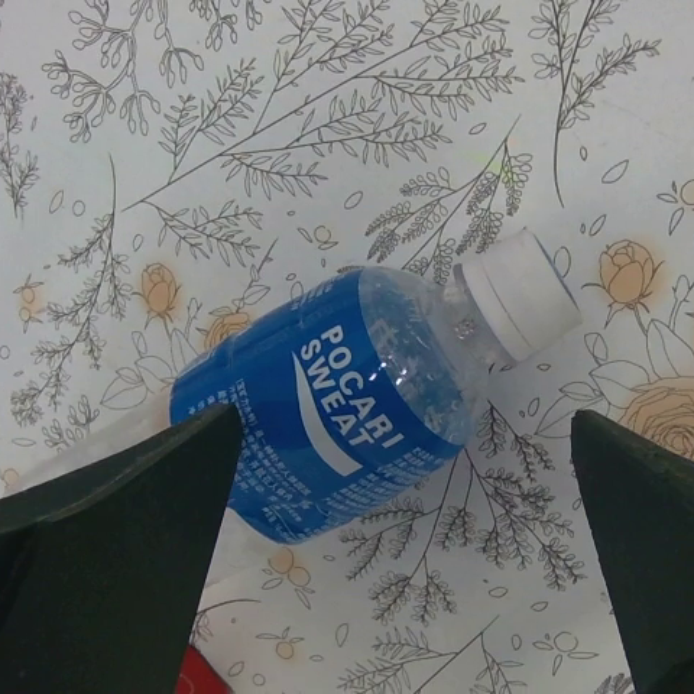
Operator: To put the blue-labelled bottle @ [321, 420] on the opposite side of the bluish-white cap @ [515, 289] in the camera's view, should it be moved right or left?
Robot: right
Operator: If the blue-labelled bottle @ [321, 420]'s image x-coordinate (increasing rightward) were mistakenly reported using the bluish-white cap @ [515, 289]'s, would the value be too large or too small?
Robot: too large
